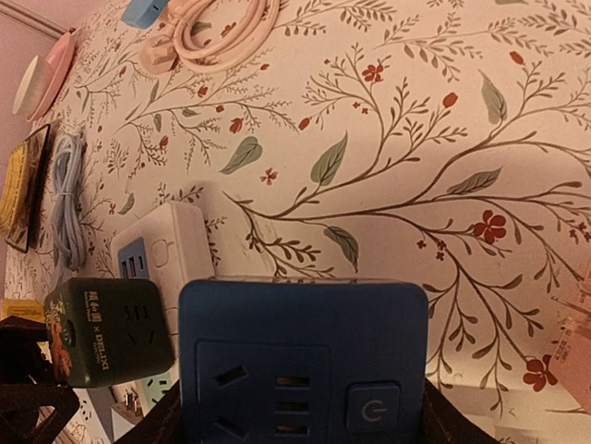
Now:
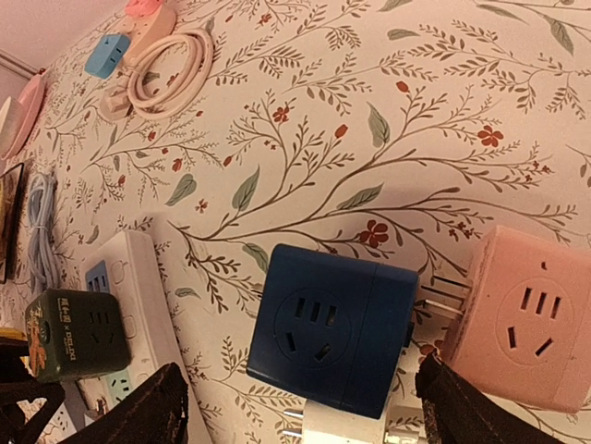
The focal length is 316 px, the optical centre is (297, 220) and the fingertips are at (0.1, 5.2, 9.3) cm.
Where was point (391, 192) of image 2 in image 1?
[510, 179]
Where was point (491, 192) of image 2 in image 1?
out of view
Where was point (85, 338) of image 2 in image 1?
[120, 338]
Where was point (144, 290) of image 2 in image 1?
[193, 277]
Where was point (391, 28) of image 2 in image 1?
out of view
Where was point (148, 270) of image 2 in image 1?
[197, 252]
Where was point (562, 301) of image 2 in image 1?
out of view
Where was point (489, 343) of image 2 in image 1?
out of view
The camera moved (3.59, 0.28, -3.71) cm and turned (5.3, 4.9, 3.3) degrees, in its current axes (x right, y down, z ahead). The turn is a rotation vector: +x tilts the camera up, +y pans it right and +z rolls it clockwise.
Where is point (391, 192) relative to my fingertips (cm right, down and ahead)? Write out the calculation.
Match in image 1: (510, 179)
Lens distortion: too large to triangulate
Estimated depth: about 17.2 cm
Right of the camera: about 5.3 cm
Down from the camera: about -1.5 cm
Offset = (right, down, depth) - fingertips = (5.3, -1.5, 17.2) - (0.1, 5.2, 9.3) = (5.2, -6.7, 7.9) cm
Between the fingers? no
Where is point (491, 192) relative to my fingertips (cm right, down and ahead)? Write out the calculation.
Match in image 1: out of view, so can't triangulate
Estimated depth: about 14.9 cm
Right of the camera: about 10.6 cm
Down from the camera: about -1.5 cm
Offset = (right, down, depth) - fingertips = (10.6, -1.5, 14.9) - (0.1, 5.2, 9.3) = (10.5, -6.7, 5.6) cm
Between the fingers? no
